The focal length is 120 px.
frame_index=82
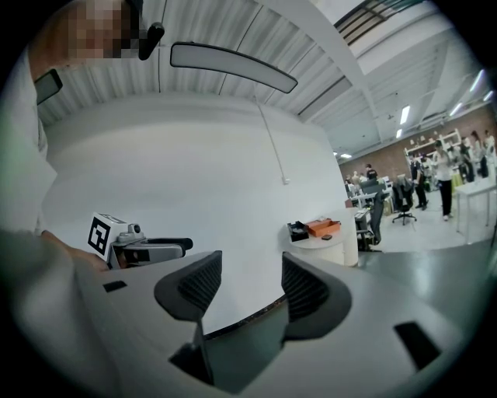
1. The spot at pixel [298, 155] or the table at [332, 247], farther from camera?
the spot at pixel [298, 155]
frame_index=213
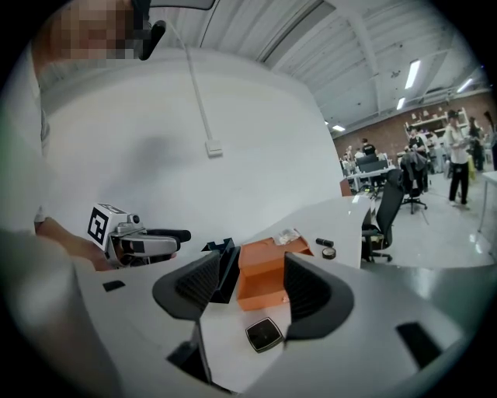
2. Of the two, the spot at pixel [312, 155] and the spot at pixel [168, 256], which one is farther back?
the spot at pixel [312, 155]
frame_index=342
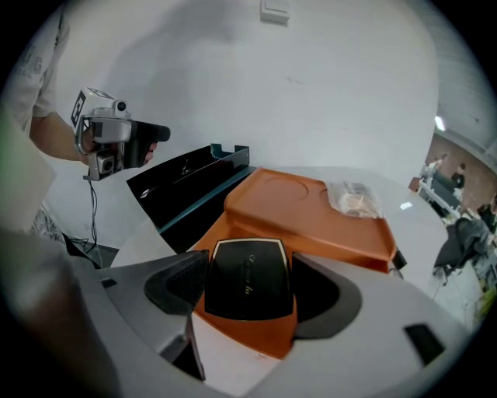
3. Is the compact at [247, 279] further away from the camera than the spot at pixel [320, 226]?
no
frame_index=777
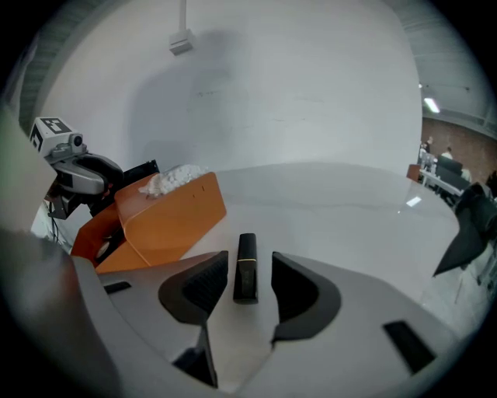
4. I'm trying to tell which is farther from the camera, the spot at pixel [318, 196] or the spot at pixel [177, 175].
the spot at pixel [318, 196]
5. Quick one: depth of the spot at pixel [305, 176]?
336 millimetres
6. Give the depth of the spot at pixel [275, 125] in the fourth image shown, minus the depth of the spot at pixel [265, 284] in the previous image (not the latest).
324 millimetres
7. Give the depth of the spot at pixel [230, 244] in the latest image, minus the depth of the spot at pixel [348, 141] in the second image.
-3155 millimetres
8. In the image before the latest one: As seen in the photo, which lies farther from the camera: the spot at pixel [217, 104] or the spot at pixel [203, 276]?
the spot at pixel [217, 104]
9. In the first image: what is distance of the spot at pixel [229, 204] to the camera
990 millimetres
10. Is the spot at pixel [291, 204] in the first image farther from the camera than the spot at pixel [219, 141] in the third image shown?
yes
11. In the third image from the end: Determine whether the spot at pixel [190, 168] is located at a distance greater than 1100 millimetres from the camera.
no
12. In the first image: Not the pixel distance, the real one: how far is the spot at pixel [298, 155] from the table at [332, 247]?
1283 millimetres
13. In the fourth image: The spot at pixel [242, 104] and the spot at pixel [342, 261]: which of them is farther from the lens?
the spot at pixel [242, 104]
